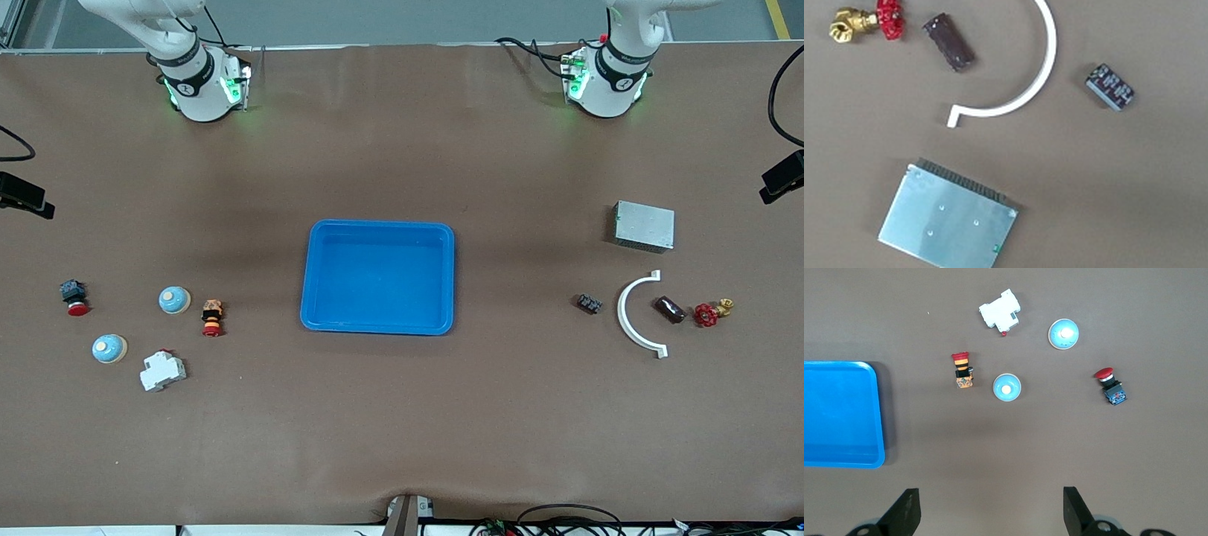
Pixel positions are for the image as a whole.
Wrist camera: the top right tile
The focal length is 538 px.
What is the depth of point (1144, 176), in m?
0.609
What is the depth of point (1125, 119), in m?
0.600
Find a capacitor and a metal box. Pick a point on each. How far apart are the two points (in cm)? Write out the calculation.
Capacitor: at (950, 40), depth ≈ 57.7 cm
Metal box: at (950, 221), depth ≈ 59.4 cm
Difference in the image plane ≈ 19.8 cm
Depth difference = 59.4 - 57.7 = 1.7 cm
Straight-line distance = √(difference in the image plane² + depth difference²) = √(19.8² + 1.7²) = 19.9 cm
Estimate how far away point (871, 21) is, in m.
0.574
